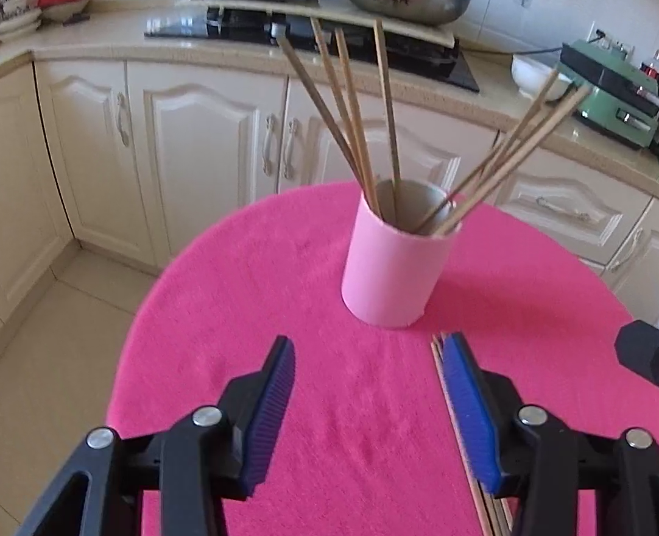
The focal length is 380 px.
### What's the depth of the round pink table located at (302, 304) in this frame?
332 mm.

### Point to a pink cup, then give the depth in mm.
(394, 261), 270 mm

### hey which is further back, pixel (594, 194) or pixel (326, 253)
Pixel (594, 194).

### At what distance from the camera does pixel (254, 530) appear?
195 mm.

